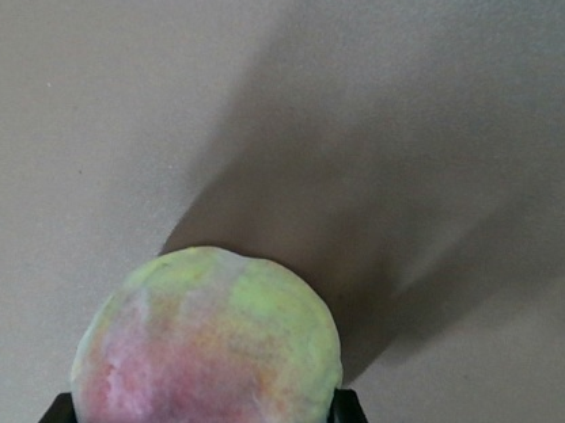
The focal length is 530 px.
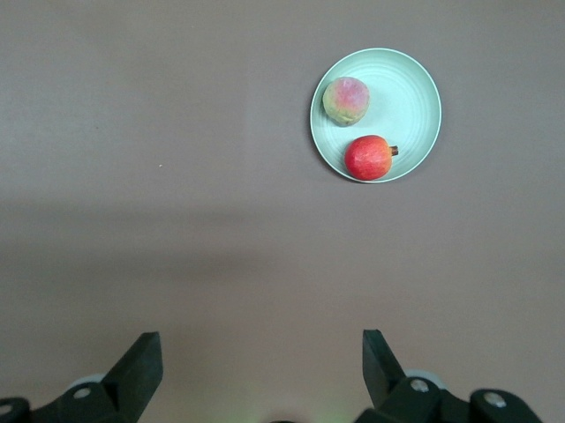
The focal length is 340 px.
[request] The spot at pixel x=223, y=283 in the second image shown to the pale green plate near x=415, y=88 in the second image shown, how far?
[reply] approximately 0.491 meters
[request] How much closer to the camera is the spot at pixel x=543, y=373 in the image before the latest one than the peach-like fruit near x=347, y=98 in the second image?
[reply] 0.375 meters
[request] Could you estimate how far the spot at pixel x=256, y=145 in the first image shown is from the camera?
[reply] approximately 0.153 meters
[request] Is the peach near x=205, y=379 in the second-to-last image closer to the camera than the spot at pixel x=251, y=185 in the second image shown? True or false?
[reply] true
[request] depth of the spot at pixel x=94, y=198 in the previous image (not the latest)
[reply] approximately 0.171 meters
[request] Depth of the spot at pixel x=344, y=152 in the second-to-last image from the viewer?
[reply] approximately 0.149 meters
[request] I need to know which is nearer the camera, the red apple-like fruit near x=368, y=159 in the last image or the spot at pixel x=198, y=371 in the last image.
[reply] the red apple-like fruit near x=368, y=159 in the last image
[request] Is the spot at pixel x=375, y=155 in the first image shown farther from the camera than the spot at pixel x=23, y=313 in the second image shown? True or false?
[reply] false
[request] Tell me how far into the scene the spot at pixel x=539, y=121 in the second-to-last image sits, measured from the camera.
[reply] approximately 0.136 meters
